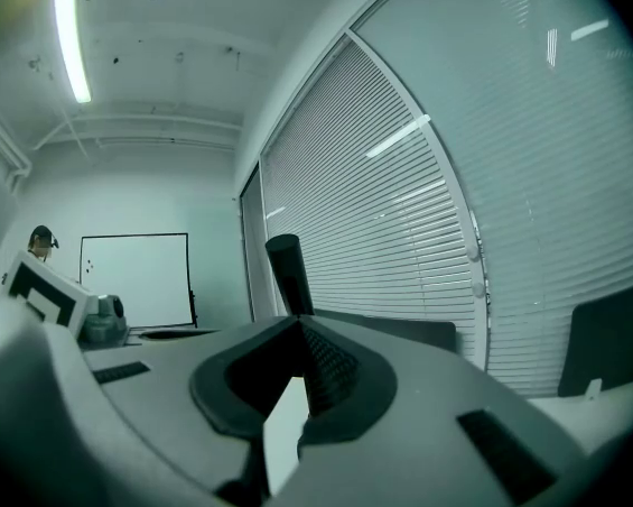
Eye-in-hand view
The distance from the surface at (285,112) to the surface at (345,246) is 42.5 inches.
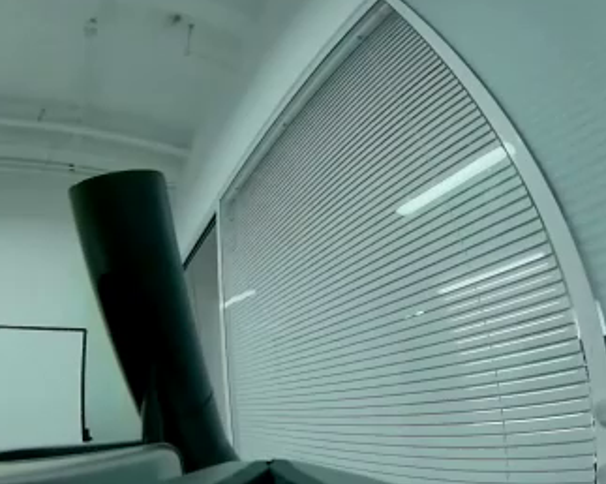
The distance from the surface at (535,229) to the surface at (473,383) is 11.1 inches.
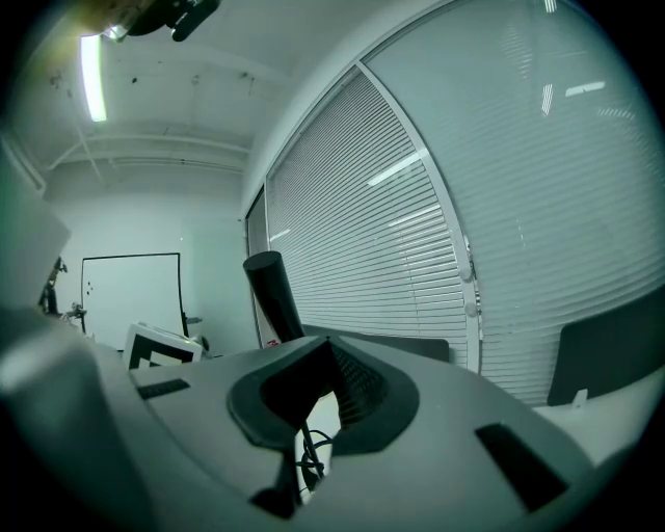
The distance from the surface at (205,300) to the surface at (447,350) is 87.7 inches.
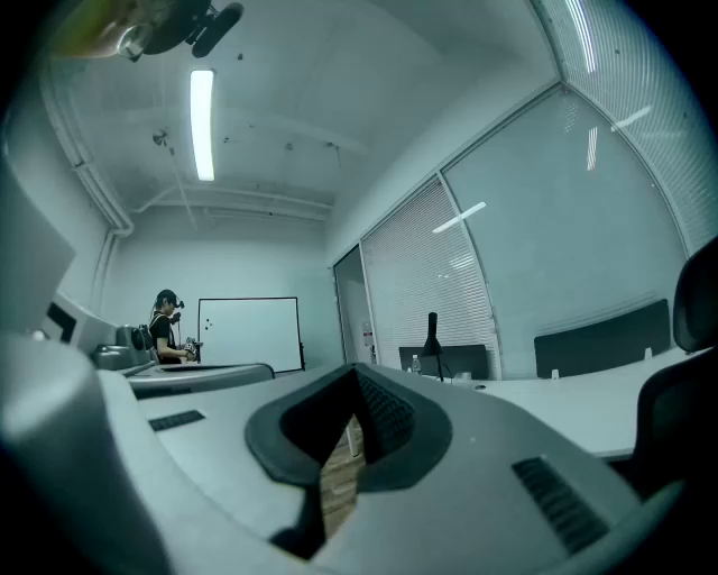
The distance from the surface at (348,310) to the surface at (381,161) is 81.8 inches.
